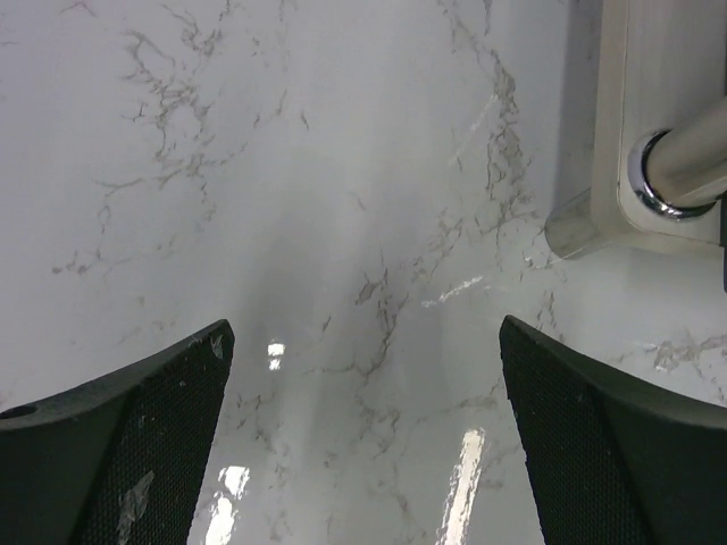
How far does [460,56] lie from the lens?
0.215 metres

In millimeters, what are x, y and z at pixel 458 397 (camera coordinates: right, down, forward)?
(37, 52, 187)

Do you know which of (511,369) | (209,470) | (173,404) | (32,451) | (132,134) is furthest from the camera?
(132,134)

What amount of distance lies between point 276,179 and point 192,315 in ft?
0.225

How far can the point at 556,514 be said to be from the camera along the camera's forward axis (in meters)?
0.107

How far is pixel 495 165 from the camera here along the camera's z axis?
207 millimetres

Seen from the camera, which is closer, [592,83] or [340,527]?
[340,527]

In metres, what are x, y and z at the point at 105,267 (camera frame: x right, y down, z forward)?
(-0.111, -0.003, 0.185)

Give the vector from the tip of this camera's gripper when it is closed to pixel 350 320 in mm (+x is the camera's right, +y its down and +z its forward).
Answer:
(-7, 1, 40)

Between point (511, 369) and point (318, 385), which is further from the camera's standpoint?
point (318, 385)

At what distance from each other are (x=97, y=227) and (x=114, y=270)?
0.021 meters

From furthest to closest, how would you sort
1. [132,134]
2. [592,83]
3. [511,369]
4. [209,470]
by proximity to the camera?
[592,83], [132,134], [209,470], [511,369]

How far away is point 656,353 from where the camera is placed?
0.647 feet

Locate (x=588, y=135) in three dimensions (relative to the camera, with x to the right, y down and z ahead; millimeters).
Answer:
(106, -67, 213)

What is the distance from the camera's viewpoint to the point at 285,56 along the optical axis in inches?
8.17

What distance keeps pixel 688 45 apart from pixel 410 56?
11.2 centimetres

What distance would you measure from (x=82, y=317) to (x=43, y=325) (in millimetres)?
15

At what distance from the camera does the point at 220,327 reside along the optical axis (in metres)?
0.143

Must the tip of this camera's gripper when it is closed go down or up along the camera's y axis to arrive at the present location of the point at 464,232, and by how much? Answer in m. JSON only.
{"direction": "up", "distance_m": 0.037}

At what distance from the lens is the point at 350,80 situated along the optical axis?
0.683 feet

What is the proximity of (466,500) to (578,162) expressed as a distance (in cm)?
16.0

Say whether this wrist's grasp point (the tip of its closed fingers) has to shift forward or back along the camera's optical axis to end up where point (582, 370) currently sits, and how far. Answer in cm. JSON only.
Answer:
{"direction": "back", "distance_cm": 5.0}

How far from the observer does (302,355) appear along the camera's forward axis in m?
0.185

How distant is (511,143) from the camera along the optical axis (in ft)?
0.686

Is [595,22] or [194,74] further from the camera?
[595,22]

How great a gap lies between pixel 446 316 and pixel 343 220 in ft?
0.202

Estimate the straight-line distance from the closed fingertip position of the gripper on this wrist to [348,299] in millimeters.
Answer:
43
